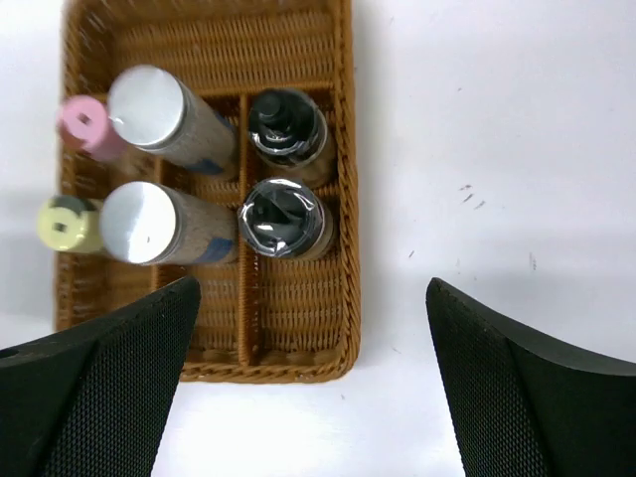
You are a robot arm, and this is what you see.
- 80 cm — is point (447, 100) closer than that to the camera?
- yes
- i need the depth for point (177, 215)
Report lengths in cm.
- about 26.8 cm
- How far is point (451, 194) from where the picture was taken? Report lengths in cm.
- about 39.5 cm
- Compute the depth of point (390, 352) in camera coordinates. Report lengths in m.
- about 0.392 m
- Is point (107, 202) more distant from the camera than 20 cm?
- yes
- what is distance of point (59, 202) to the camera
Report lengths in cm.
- about 31.9 cm
